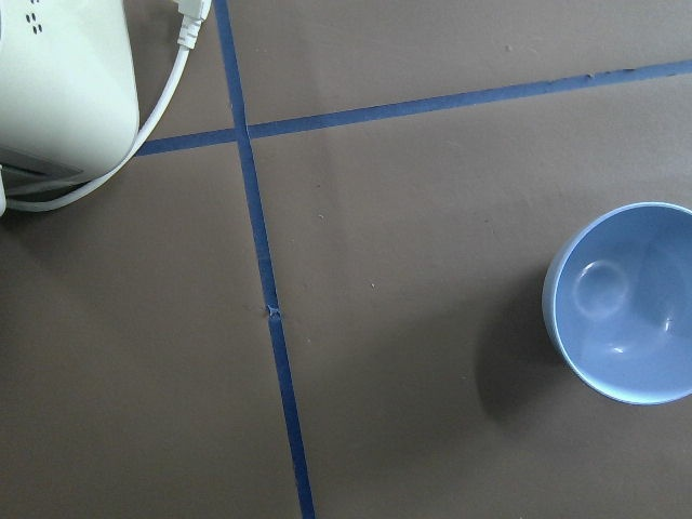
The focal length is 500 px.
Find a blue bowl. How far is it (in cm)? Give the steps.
Location: (627, 302)
Endpoints: (617, 209), (617, 399)
Size in pixels = 399 - 209 = 190 px
Actual size ≈ 12.6 cm
Distance = focal length * actual size / size in pixels = 500 * 12.6 / 190 = 33.2 cm
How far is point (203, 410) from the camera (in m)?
0.367
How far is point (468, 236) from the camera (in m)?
0.373
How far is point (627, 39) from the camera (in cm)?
37.4
